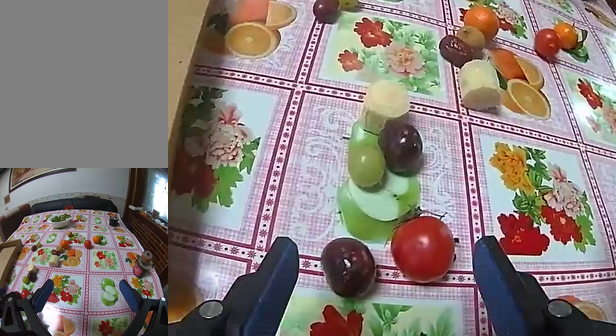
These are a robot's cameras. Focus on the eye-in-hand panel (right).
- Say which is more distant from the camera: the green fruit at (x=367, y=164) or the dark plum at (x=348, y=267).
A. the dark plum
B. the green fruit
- B
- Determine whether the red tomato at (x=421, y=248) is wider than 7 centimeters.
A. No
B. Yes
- A
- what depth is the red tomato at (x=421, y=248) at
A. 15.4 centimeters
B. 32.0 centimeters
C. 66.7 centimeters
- A
